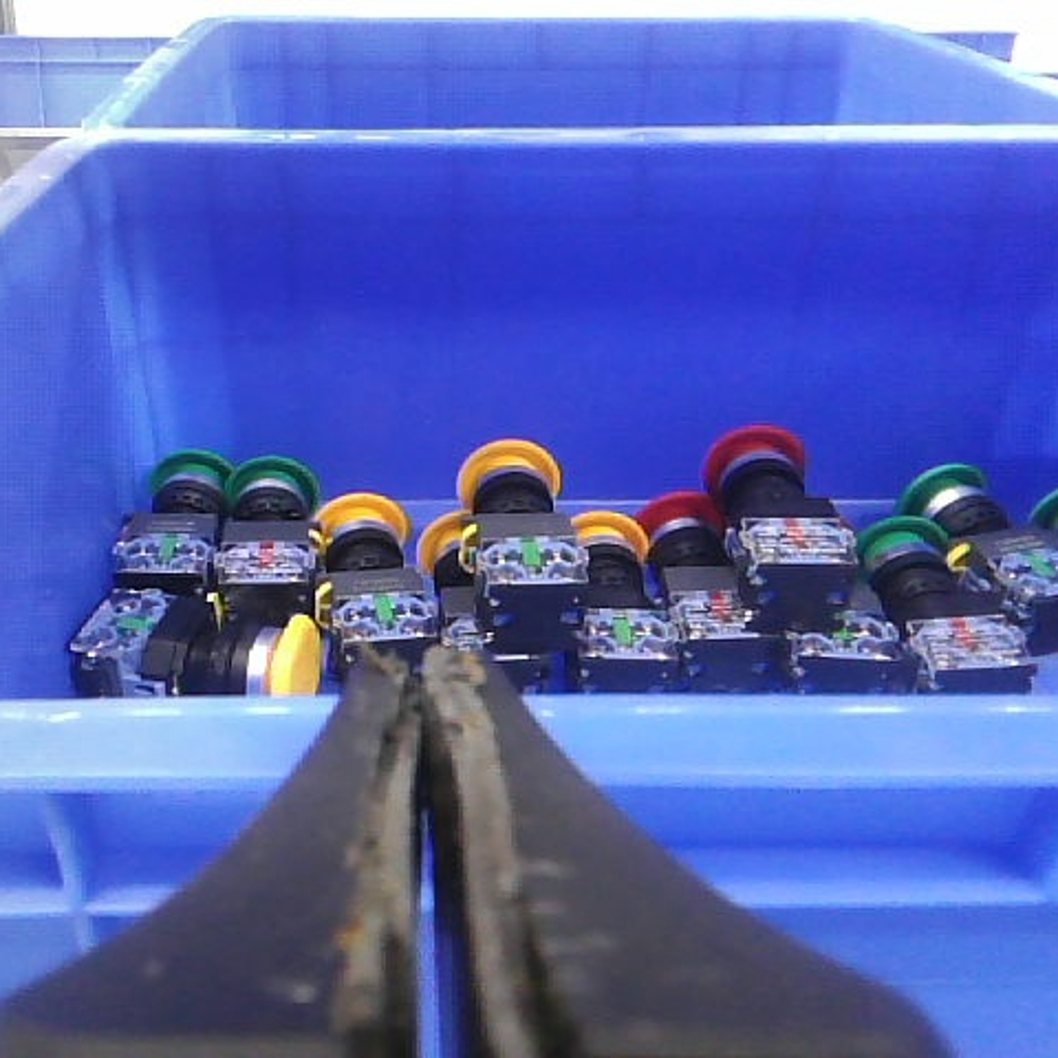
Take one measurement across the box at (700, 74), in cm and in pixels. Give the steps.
Physical size ≈ 42.5 cm
Endpoints: (135, 73), (1023, 76)
Apparent size = √((1023 - 135)² + (76 - 73)²) = 888 px
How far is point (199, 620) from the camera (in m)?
0.36
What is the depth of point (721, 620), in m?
0.38
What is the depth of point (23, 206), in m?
0.33
